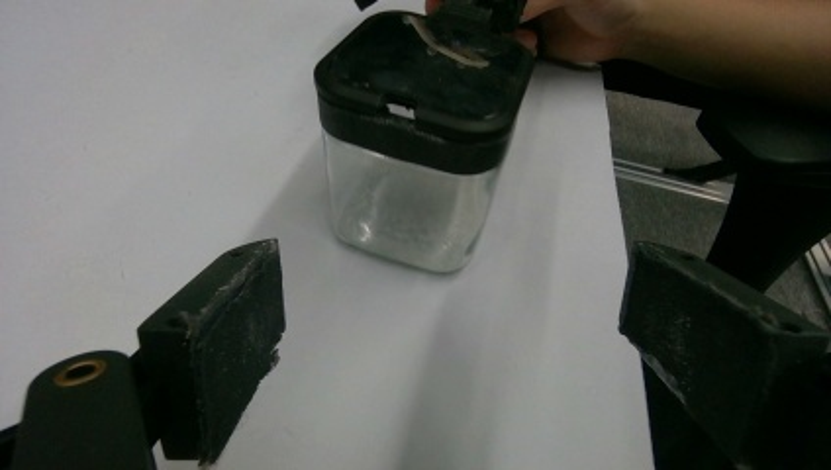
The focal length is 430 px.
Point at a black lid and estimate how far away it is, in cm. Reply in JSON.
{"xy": [434, 65], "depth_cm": 15.7}
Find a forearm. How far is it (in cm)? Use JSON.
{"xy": [743, 44], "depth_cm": 28.9}
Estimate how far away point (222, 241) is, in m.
0.206
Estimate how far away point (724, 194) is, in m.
1.259
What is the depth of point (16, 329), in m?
0.170
